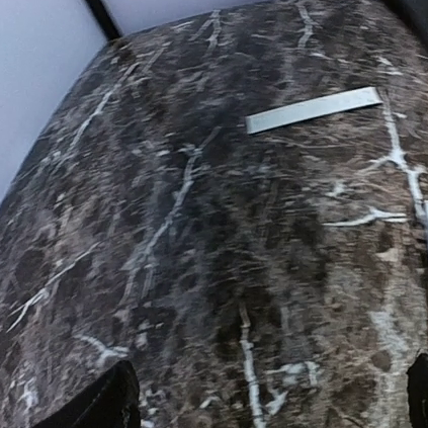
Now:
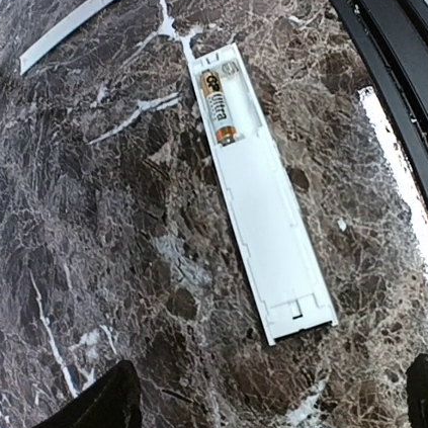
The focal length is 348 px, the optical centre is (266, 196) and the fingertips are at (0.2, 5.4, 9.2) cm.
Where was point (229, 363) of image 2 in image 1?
[403, 406]
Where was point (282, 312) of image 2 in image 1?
out of view
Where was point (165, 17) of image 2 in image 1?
[395, 147]
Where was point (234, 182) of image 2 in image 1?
out of view
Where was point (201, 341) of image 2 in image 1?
[388, 388]
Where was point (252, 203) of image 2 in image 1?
out of view
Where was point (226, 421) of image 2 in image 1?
out of view
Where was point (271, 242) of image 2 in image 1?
out of view
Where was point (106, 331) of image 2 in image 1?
[310, 366]
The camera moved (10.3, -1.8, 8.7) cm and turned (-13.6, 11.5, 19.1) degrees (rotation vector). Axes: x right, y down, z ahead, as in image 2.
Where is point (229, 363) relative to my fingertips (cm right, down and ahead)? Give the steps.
Match in image 1: (403, 406)
Lens distortion: too large to triangulate
Estimated depth ≈ 15.3 cm
Right of the camera ≈ -1.8 cm
Down from the camera ≈ 8.0 cm
From the fingertips = (right, down, depth) − fingertips = (-1.8, 8.0, 15.3) − (0.2, 5.4, 9.2) = (-2.0, 2.6, 6.1) cm
Between the fingers? no
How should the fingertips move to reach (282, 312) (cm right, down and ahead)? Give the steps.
Match in image 1: out of view, so can't triangulate
Estimated depth ≈ 13.4 cm
Right of the camera = (x − centre x) × depth / focal length = (282 − 266) × 13.4 / 348 = 0.6 cm
Down from the camera = (y − centre y) × depth / focal length = (312 − 196) × 13.4 / 348 = 4.5 cm
From the fingertips = (right, down, depth) − fingertips = (0.6, 4.5, 13.4) − (0.2, 5.4, 9.2) = (0.4, -0.9, 4.2) cm
Between the fingers? no
